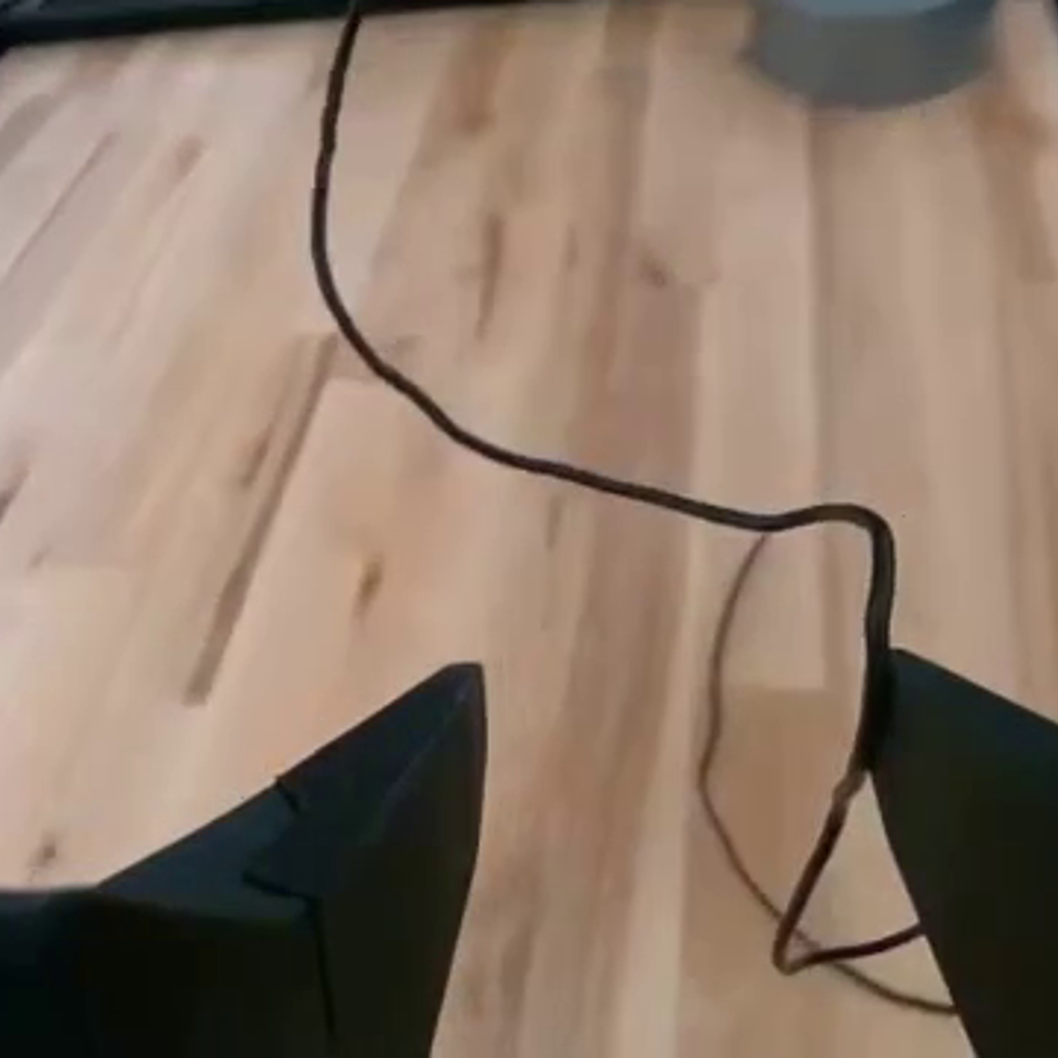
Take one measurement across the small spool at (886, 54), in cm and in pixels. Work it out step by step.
True size ~ 12.9 cm
Edge pixels: (747, 54), (988, 54)
Size in pixels = 988 - 747 = 241 px
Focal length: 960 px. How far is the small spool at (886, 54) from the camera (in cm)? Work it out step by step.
Depth = focal length * true size / size in pixels = 960 * 12.9 / 241 = 51.4 cm
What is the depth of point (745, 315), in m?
0.433
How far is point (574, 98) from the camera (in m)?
0.557
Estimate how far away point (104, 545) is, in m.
0.403
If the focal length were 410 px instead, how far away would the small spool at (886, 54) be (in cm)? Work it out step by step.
Depth = focal length * true size / size in pixels = 410 * 12.9 / 241 = 21.9 cm
